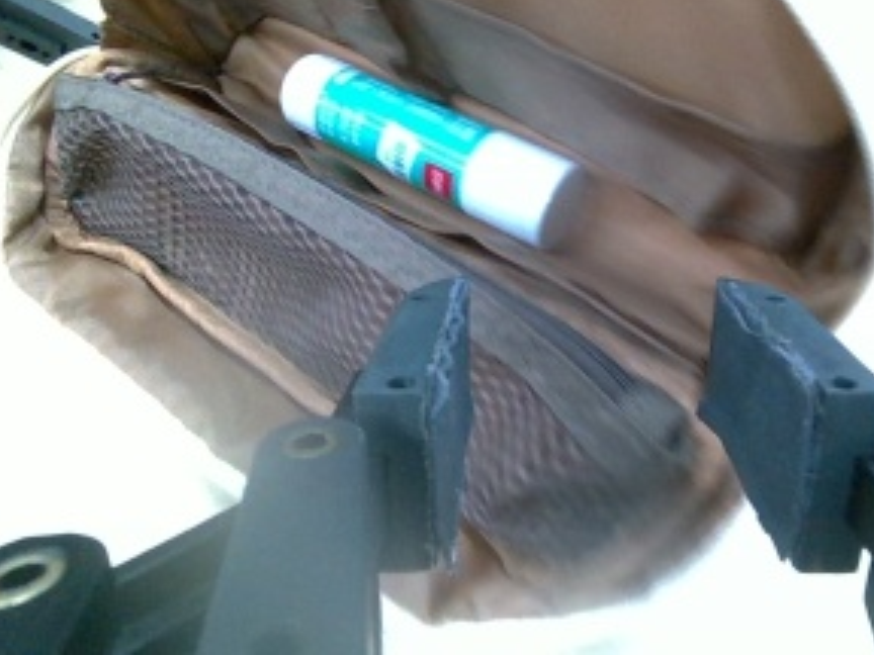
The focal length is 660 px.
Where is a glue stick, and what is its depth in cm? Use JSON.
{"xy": [468, 162], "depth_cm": 18.4}
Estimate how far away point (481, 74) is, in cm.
17.0
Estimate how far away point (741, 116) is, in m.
0.121
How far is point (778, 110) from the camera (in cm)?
11.6
